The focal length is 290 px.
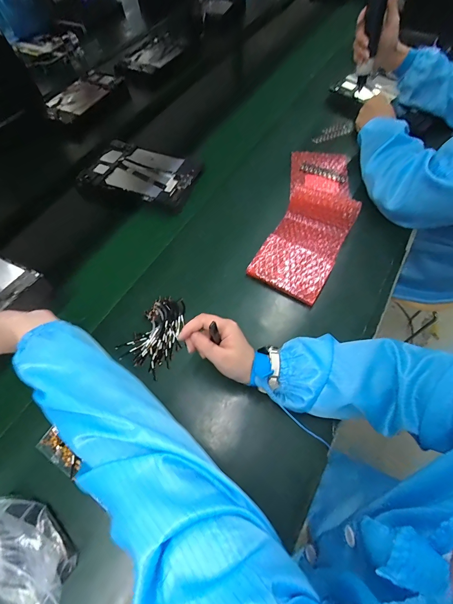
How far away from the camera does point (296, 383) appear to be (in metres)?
0.363

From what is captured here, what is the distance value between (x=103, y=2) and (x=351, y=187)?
1.195m

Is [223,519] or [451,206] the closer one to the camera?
[223,519]

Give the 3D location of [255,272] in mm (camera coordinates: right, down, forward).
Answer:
(50, -51, 497)

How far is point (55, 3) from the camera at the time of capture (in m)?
0.989

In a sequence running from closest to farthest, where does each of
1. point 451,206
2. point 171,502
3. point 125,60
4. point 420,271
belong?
point 171,502
point 451,206
point 420,271
point 125,60

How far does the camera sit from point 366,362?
1.200ft

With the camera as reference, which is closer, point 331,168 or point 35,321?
point 35,321

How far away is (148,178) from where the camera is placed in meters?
0.625

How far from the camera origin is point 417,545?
0.711ft

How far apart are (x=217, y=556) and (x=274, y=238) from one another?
443mm

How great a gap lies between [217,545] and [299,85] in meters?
1.028

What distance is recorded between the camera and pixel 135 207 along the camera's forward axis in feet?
2.019

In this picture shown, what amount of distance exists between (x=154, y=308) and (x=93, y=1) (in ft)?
4.356

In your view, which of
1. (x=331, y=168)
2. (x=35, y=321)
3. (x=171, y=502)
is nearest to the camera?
(x=171, y=502)

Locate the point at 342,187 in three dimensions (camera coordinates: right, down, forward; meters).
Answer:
(0.244, -0.241, 0.608)

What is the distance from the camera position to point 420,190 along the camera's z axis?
0.467m

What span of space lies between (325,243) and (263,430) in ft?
1.128

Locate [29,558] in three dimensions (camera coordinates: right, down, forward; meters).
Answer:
(-0.199, 0.258, 0.291)

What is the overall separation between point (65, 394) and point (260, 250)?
0.368 m

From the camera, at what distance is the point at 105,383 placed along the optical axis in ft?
0.905

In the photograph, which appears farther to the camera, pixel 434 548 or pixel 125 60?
pixel 125 60

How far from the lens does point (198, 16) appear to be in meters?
0.959
